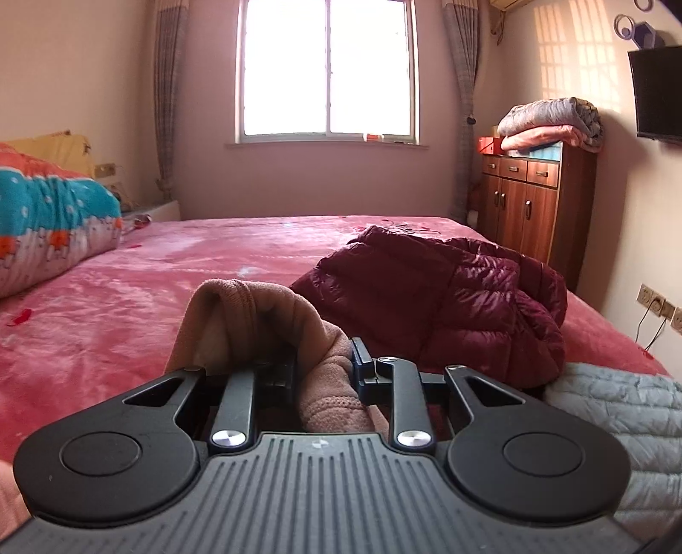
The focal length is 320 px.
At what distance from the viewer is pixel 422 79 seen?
5.949 ft

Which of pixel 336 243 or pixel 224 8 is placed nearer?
pixel 336 243

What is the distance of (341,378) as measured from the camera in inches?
3.78

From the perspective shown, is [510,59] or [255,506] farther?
[510,59]

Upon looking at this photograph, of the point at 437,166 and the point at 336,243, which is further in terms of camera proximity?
the point at 437,166

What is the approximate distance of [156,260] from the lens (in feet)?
1.844

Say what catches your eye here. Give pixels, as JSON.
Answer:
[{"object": "maroon puffer jacket", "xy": [448, 294]}, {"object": "grey quilted garment", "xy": [618, 409]}]

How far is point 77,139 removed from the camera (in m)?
1.233

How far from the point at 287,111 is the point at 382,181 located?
0.808 meters

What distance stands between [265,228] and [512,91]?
2079mm

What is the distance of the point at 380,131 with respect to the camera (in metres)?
2.004

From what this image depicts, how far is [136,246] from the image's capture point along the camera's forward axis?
0.691 meters

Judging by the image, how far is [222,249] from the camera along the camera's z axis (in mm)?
603

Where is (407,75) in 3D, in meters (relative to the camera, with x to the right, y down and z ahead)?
(0.545, -1.371, 1.864)

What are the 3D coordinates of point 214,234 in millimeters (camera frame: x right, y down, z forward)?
(-289, -92, 752)

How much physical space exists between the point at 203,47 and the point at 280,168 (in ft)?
3.651

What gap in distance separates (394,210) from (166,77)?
1.880m

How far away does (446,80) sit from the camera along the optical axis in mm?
1800
